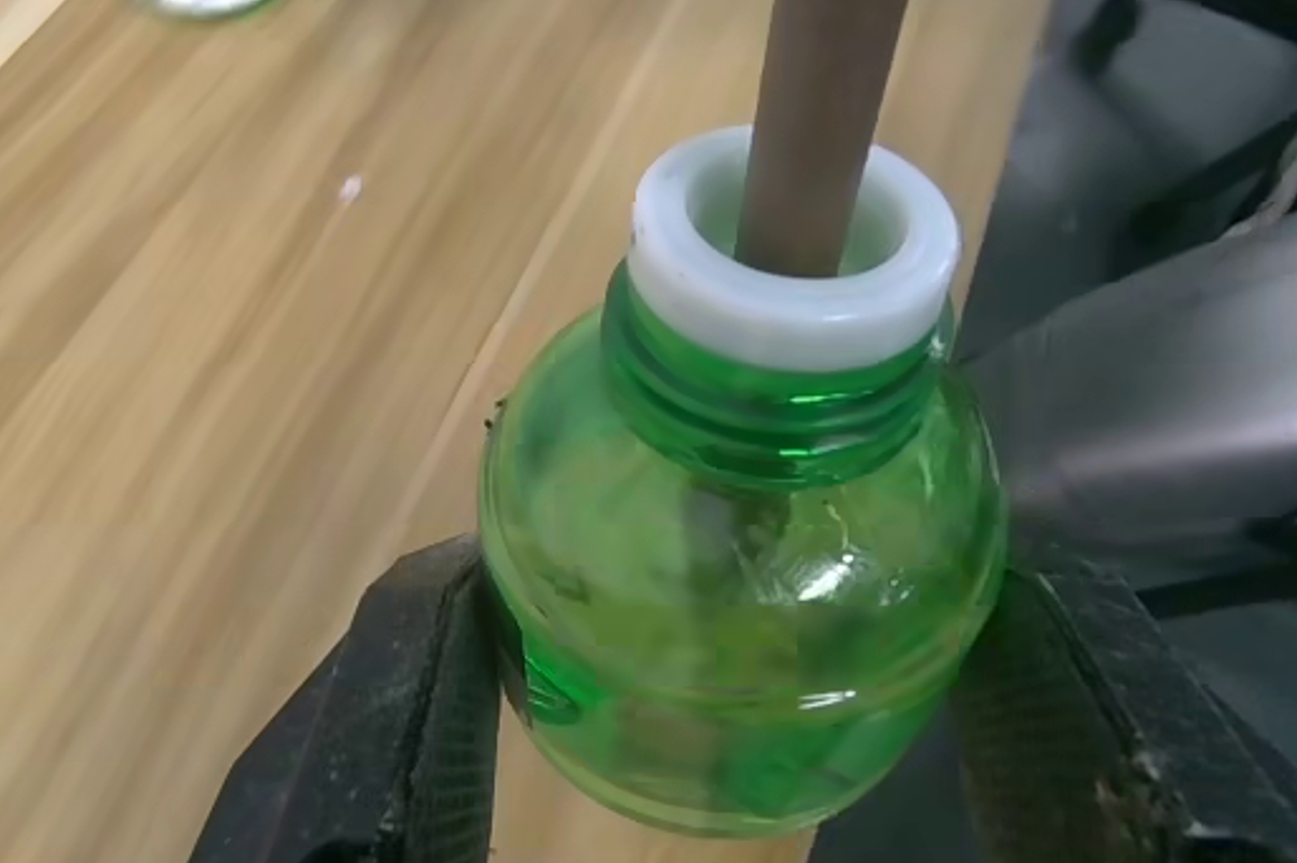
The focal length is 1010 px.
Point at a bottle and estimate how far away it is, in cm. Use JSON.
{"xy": [745, 508], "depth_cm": 7.2}
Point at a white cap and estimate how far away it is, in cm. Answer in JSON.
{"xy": [778, 321], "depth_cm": 6.1}
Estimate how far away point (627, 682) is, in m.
0.075
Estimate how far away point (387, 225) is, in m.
0.250
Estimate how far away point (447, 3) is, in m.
0.285
